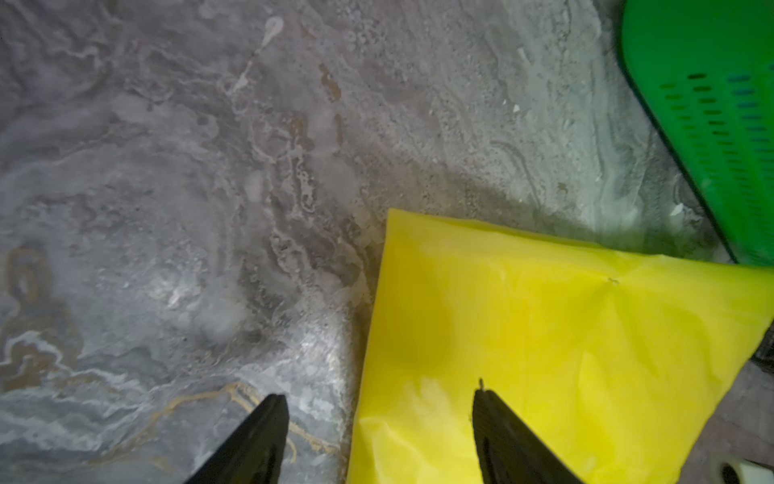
Prompt: Measure the sideways offset of the yellow sheet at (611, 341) from the jaws. Measure in cm. Digits only. Count right as positive.
Response: +13.7

Prompt: tcp to the yellow sheet along the approach axis, how far
Measure in cm. Digits only.
Response: 5.7

